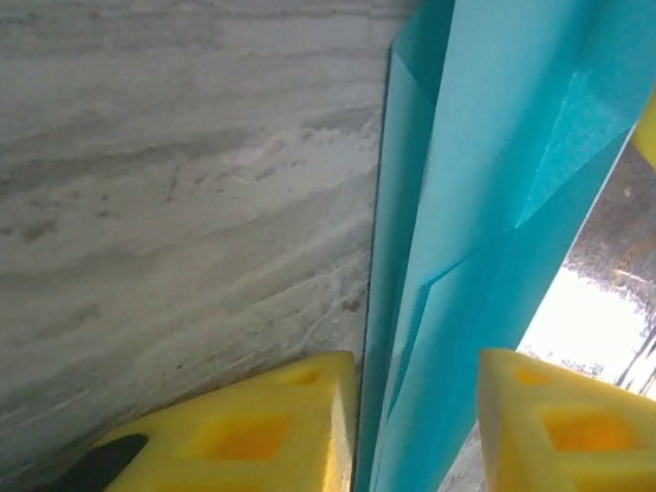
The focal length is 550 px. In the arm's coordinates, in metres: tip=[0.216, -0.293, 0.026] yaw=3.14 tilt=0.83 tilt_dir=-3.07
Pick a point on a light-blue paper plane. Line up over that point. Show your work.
Light-blue paper plane: at (527, 63)
Where the gripper would land: (353, 340)
Gap right in the picture ≈ 0.042 m
Gap up in the picture ≈ 0.047 m
Picture right, in the arm's axes = (cos(yaw), sin(yaw)) = (cos(3.14), sin(3.14)) = (-1.000, 0.002)
Picture up, in the arm's axes = (-sin(yaw), cos(yaw)) = (-0.002, -1.000)
Move = gap right * picture right + gap up * picture up = 0.042 * (-1.000, 0.002) + 0.047 * (-0.002, -1.000) = (-0.042, -0.047) m
New position = tip + move = (0.216, -0.293) + (-0.042, -0.047) = (0.174, -0.340) m
Length of the move = sqrt((-0.042)^2 + (-0.047)^2) = 0.063 m
Lined up to begin with (within 0.02 m)? 0.063 >= 0.02, so no
